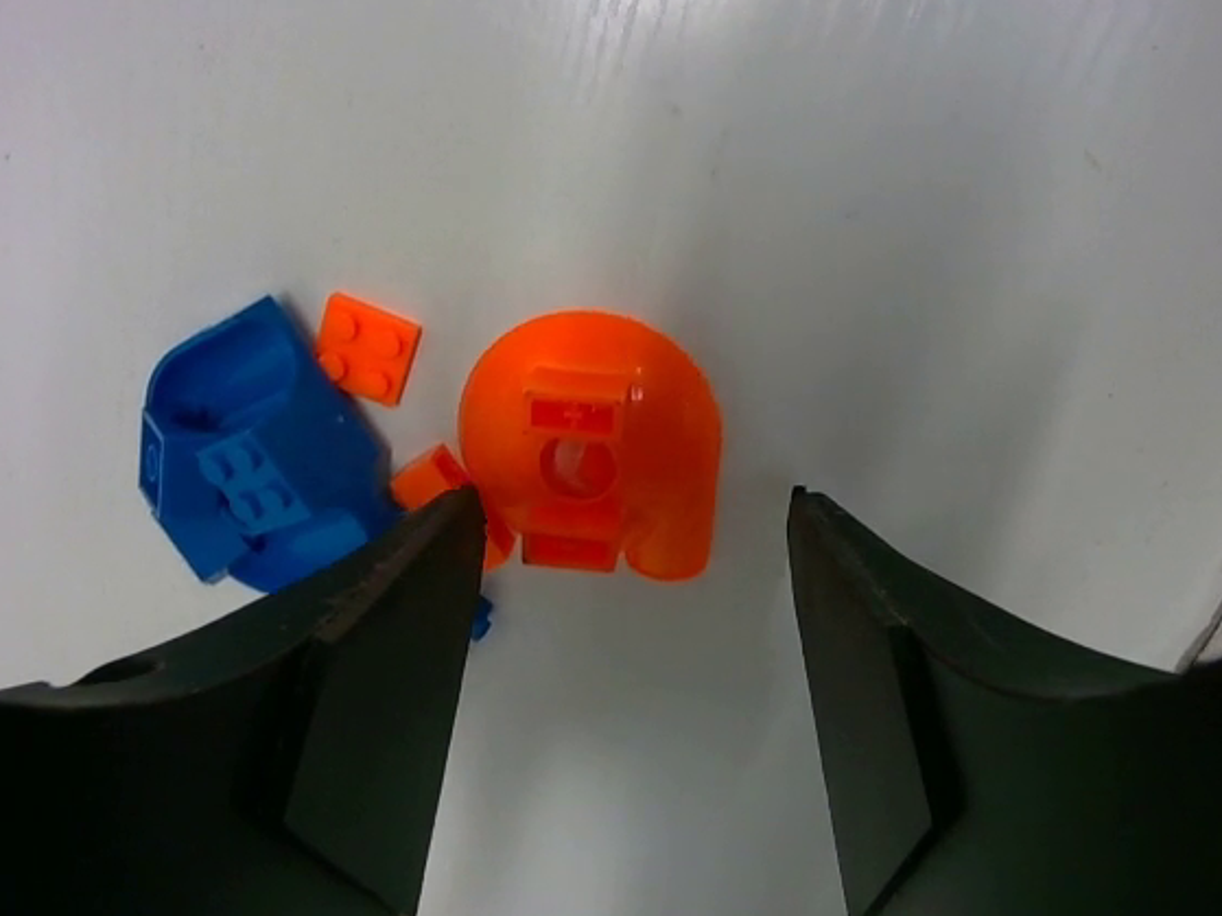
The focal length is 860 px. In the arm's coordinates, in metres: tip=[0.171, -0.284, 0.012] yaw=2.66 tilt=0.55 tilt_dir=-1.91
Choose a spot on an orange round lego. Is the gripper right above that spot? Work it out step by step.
Orange round lego: at (586, 414)
Going straight down, the gripper lands at: (631, 509)
Gap right in the picture ≈ -0.006 m
Gap up in the picture ≈ 0.020 m
Picture right, in the arm's axes = (cos(yaw), sin(yaw)) = (cos(2.66), sin(2.66)) = (-0.886, 0.463)
Picture up, in the arm's axes = (-sin(yaw), cos(yaw)) = (-0.463, -0.886)
Move = gap right · picture right + gap up · picture up = -0.006 · (-0.886, 0.463) + 0.020 · (-0.463, -0.886) = (-0.004, -0.020) m
Target = tip + move = (0.171, -0.284) + (-0.004, -0.020) = (0.167, -0.304) m
Length of the move = √((-0.004)² + (-0.020)²) = 0.02040 m
Lined up (within 0.02 m)? 0.02040 ≥ 0.02, so no
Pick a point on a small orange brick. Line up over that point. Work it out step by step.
Small orange brick: at (368, 346)
Going straight down, the gripper lands at: (631, 509)
Gap right in the picture ≈ -0.046 m
Gap up in the picture ≈ 0.028 m
Picture right, in the arm's axes = (cos(yaw), sin(yaw)) = (cos(2.66), sin(2.66)) = (-0.886, 0.463)
Picture up, in the arm's axes = (-sin(yaw), cos(yaw)) = (-0.463, -0.886)
Move = gap right · picture right + gap up · picture up = -0.046 · (-0.886, 0.463) + 0.028 · (-0.463, -0.886) = (0.028, -0.046) m
Target = tip + move = (0.171, -0.284) + (0.028, -0.046) = (0.199, -0.330) m
Length of the move = √(0.028² + (-0.046)²) = 0.054 m
Lined up before moving (within 0.02 m)? 0.054 ≥ 0.02, so no
